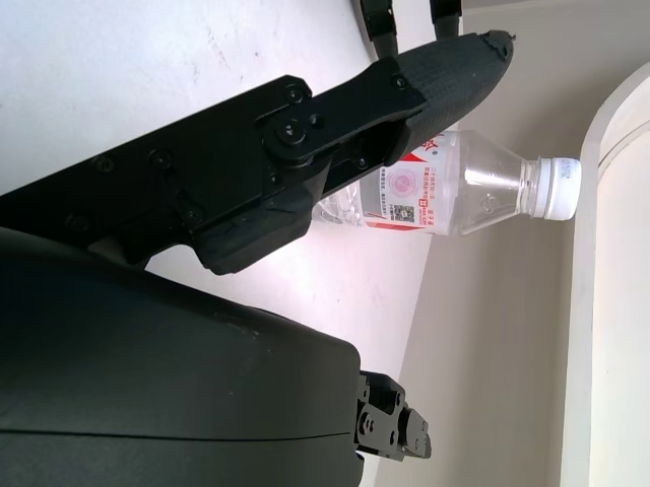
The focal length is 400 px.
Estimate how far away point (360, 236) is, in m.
0.432
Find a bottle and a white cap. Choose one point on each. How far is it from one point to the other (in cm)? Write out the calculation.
Bottle: pixel (461, 183), depth ~ 20.2 cm
White cap: pixel (561, 172), depth ~ 19.2 cm
Difference across the image ~ 4.5 cm
Depth difference = 20.2 - 19.2 = 1.0 cm
Straight-line distance = sqrt(difference across the image**2 + depth difference**2) = sqrt(4.5**2 + 1.0**2) = 4.6 cm
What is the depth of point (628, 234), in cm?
93.7
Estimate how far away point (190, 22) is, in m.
0.175
